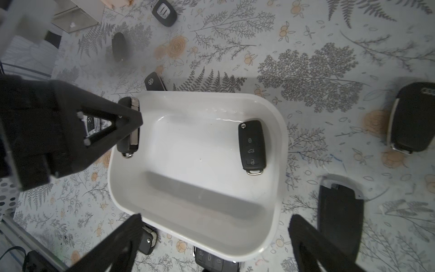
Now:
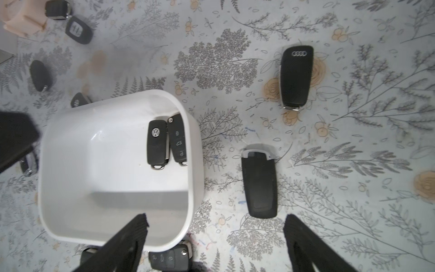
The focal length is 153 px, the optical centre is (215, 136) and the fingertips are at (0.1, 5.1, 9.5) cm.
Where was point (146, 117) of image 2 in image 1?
[218, 115]
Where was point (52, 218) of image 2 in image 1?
[115, 184]
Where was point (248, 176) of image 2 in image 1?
[328, 209]
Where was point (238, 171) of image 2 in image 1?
[311, 197]
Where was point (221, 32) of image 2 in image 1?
[323, 45]
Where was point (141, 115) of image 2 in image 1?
[216, 112]
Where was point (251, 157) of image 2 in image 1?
[335, 189]
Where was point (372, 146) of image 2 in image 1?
out of view
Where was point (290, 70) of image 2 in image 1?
[412, 108]
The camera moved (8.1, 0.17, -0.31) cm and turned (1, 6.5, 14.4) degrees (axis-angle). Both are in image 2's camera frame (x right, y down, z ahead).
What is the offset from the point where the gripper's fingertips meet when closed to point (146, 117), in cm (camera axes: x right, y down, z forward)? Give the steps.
Match in image 1: (218, 115)
Lens distortion: small
Corrected for the turn = (218, 115) rotated by (-1, -6.5, -14.4) degrees = (196, 120)
Parallax in x = 196 - 146 = 50 px
Pixels from centre = 196 - 215 = -19 px
Depth = (focal length * move right - pixels from centre * move ahead) / parallax = (153 * 8.1 - (-19) * (-0.31)) / 50 = (1239.3 - 5.89) / 50 = 1233.41 / 50 = 24.7 cm
Right of the camera: about -11.0 cm
Down from the camera: about -2.7 cm
From the fingertips = (right, down, depth) - fingertips = (-11.0, -2.7, 24.7) - (0.1, 5.1, 9.5) = (-11.1, -7.8, 15.2) cm
Between the fingers? no
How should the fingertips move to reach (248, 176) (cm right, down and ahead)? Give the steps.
Match in image 1: (328, 209)
Lens distortion: small
Corrected for the turn = (328, 209) rotated by (-1, -6.5, -14.4) degrees = (317, 180)
Parallax in x = 317 - 248 = 69 px
Pixels from centre = 317 - 215 = 102 px
Depth = (focal length * move right - pixels from centre * move ahead) / parallax = (153 * 8.1 - 102 * (-0.31)) / 69 = (1239.3 - (-31.62)) / 69 = 1270.92 / 69 = 18.4 cm
Right of the camera: about 4.1 cm
Down from the camera: about 4.5 cm
From the fingertips = (right, down, depth) - fingertips = (4.1, 4.5, 18.4) - (0.1, 5.1, 9.5) = (4.0, -0.6, 8.9) cm
Between the fingers? no
